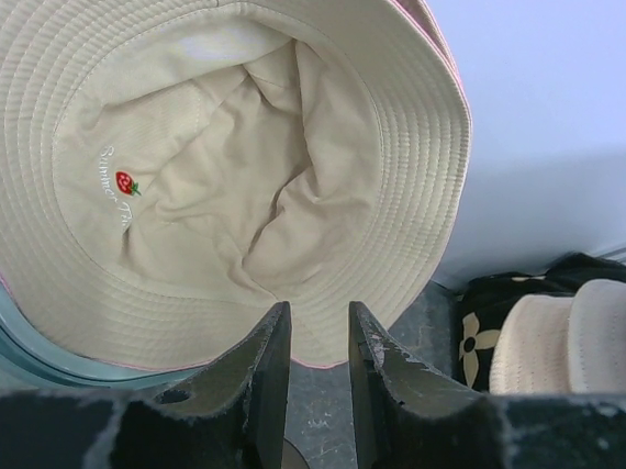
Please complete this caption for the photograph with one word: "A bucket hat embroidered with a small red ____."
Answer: Strawberry
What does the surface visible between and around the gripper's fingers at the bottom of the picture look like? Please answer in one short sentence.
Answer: It is a dark grey surface.
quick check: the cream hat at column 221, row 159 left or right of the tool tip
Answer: left
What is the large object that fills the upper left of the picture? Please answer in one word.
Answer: Hat
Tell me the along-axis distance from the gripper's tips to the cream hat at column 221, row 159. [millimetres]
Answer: 184 millimeters
